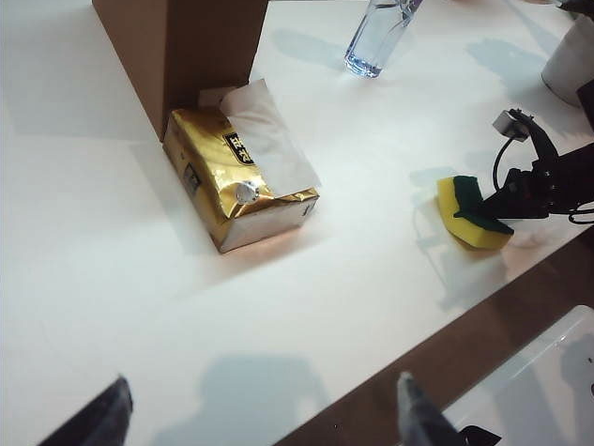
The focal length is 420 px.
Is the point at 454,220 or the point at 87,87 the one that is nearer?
the point at 87,87

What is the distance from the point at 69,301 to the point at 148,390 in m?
0.094

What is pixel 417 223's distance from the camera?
1.692 feet

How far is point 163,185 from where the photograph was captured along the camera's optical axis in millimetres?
427

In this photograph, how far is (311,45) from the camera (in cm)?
64.9

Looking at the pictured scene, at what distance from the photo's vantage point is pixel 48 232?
366 mm

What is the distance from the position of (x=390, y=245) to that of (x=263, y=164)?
17.9 cm

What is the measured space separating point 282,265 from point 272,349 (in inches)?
3.35

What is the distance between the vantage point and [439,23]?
839 mm

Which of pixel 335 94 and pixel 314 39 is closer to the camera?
pixel 335 94

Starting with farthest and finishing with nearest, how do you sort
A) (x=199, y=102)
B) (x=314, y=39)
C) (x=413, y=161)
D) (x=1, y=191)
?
(x=314, y=39) > (x=413, y=161) > (x=199, y=102) > (x=1, y=191)

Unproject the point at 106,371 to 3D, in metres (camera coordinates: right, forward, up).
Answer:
(-0.142, 0.323, -0.111)

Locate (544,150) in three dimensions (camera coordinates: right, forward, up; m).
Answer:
(0.283, 0.483, 0.083)

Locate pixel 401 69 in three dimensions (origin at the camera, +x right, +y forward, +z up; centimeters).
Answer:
(17.0, 69.5, 25.0)

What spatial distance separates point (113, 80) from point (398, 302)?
1.297ft

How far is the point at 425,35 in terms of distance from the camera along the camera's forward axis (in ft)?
2.594

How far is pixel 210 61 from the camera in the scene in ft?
1.295

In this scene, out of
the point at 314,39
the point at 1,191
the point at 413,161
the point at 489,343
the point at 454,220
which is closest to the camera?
the point at 1,191

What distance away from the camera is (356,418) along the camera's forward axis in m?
0.366

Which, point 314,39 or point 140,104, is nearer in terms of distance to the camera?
point 140,104

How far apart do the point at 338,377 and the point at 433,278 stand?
17.0 centimetres

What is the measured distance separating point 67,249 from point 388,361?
11.90 inches

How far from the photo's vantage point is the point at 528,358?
1.526 feet
